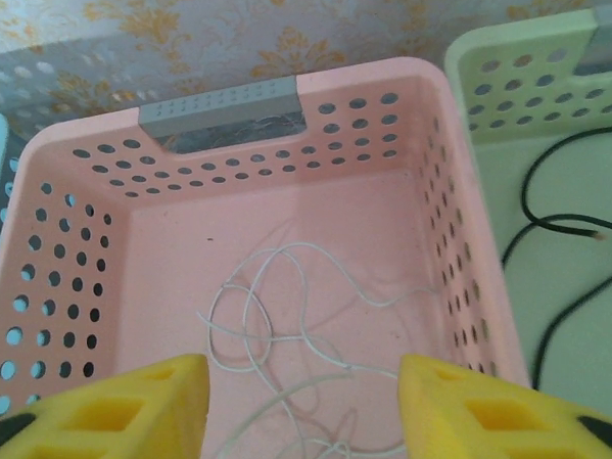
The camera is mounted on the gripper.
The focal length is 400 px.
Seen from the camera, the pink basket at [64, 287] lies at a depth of 212 mm.
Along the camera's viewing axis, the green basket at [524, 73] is 191 mm out.
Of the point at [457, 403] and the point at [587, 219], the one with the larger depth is the point at [587, 219].
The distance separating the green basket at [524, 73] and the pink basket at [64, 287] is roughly 259 mm.
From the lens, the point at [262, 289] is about 236 mm away.
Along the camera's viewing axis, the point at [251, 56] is 241 mm out.
